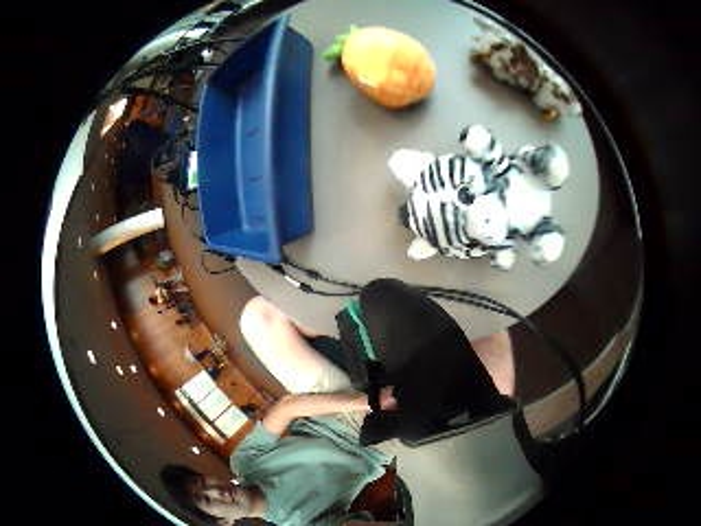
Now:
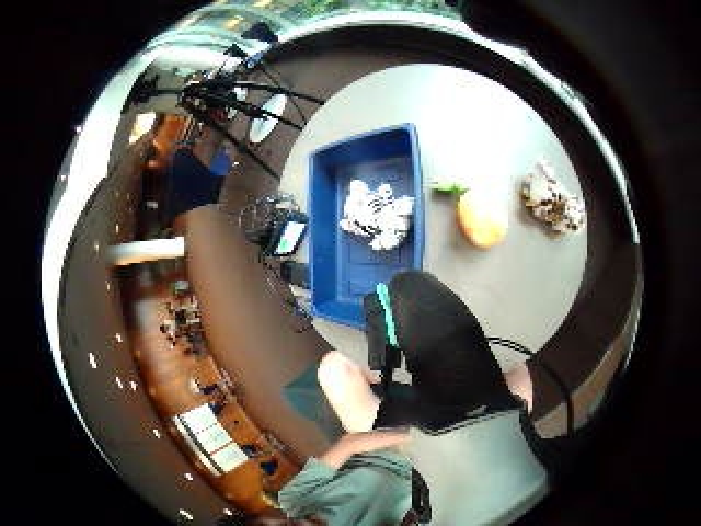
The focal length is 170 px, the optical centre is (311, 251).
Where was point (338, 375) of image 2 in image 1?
[261, 328]
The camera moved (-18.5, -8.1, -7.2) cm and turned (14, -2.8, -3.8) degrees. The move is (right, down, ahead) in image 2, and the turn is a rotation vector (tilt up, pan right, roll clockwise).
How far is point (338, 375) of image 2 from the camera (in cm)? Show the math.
In image 1: (261, 328)
Lens distortion: too large to triangulate
Depth ≈ 38.8 cm
